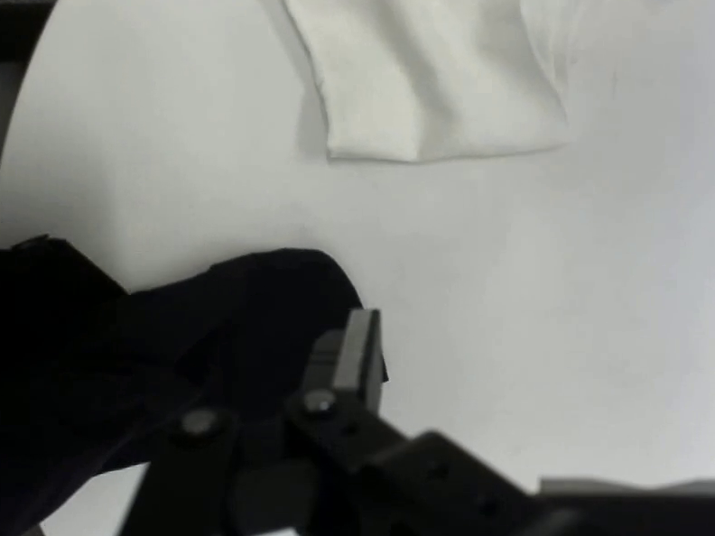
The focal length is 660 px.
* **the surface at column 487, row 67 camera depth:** 0.366 meters.
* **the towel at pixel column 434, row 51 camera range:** 0.372 meters.
